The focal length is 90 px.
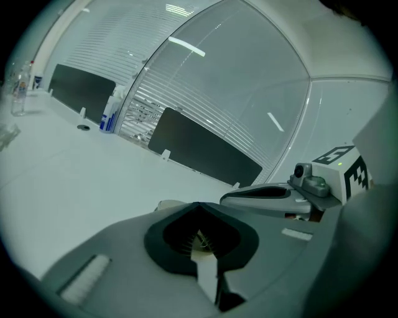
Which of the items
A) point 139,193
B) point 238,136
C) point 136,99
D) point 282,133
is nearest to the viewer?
point 139,193

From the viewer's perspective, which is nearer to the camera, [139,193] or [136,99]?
[139,193]

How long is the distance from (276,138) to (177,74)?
86.2 centimetres

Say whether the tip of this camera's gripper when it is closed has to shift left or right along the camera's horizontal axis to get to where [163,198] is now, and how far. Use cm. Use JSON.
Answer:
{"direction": "left", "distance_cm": 11.1}

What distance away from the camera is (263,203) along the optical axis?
0.077m

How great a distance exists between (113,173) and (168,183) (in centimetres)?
19.2

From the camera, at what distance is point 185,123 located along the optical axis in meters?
0.450

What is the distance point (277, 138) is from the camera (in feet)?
2.155

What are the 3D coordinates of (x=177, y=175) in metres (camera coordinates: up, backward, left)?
(-0.085, -0.428, 0.095)

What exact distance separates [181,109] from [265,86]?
62.7 centimetres

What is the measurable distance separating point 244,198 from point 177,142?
430 mm

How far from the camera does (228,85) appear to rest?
45.7 centimetres

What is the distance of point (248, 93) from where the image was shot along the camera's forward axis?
0.493 m

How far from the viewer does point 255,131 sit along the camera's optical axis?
1.943 ft

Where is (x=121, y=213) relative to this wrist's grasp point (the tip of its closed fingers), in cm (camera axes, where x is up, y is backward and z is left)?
(-6.8, -3.9, 17.1)

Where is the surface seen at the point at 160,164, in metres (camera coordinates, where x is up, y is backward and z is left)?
(-0.039, -0.422, 0.178)

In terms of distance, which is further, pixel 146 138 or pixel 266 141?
pixel 266 141

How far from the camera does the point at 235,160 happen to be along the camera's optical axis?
579mm

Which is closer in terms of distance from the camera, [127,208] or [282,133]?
[127,208]

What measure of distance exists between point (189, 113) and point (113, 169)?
16.69 inches

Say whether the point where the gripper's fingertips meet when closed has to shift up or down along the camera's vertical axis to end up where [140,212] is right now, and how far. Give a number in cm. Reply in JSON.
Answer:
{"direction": "down", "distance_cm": 7.8}

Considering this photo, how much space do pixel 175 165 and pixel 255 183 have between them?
0.733 meters

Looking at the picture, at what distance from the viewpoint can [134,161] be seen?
33.9 cm

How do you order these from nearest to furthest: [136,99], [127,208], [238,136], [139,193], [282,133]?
[127,208] < [139,193] < [136,99] < [238,136] < [282,133]

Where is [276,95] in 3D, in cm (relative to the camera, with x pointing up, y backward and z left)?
(47.3, -52.6, -60.9)

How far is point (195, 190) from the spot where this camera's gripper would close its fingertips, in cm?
29.2

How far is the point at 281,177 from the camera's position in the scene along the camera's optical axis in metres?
0.694
